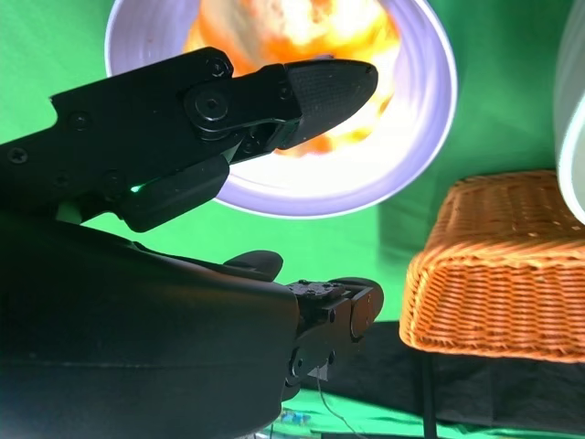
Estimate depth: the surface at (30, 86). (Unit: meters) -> 0.237
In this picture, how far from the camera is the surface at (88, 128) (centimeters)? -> 6.7
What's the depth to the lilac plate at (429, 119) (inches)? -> 8.2
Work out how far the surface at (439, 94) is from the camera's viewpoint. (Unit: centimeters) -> 19.2
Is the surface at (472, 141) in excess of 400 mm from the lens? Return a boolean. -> false
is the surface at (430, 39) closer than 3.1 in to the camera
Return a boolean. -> false
